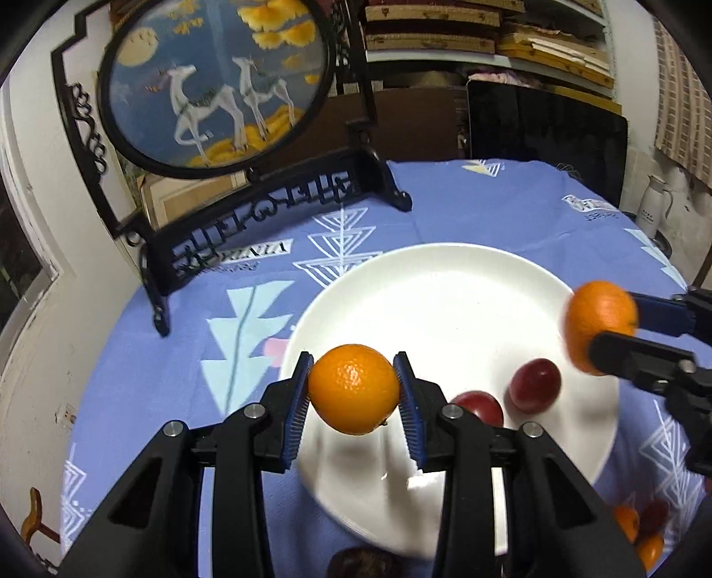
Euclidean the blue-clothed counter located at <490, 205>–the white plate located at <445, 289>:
22 centimetres
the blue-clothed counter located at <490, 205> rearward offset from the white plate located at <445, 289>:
12 centimetres
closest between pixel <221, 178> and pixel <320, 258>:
pixel <320, 258>
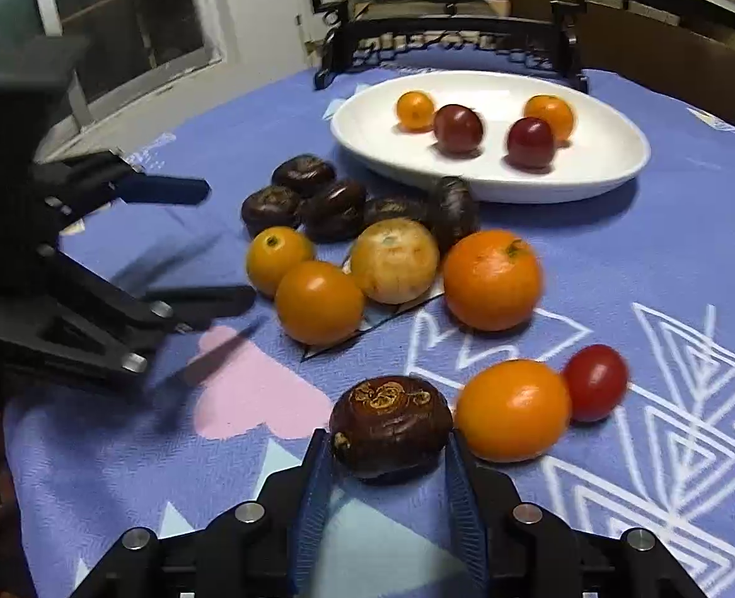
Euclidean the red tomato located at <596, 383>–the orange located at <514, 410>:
4 centimetres
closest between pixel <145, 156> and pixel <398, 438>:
pixel <398, 438>
